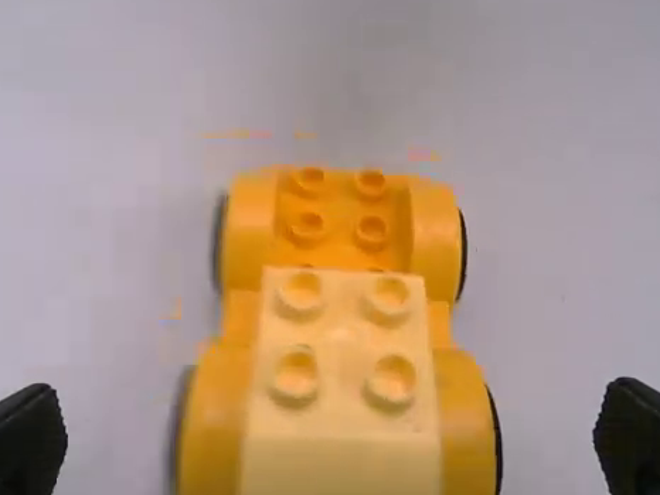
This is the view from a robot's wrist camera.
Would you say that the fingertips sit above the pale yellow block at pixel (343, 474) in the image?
Yes.
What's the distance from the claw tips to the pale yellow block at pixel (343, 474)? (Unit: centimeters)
1.0 cm.
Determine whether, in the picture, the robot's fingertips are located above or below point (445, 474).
Above.
